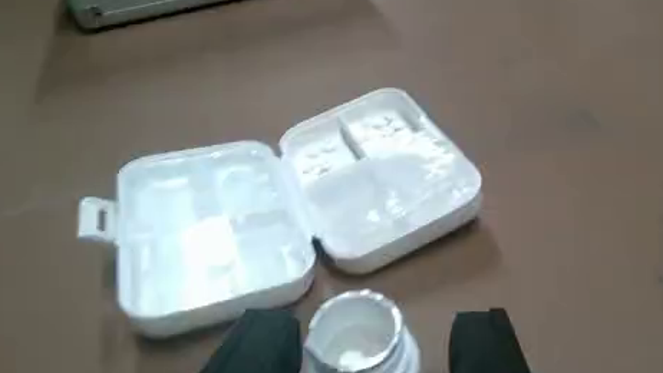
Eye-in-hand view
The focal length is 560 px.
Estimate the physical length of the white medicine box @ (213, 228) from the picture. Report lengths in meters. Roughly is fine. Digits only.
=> 0.15
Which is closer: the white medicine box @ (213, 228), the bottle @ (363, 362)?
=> bottle
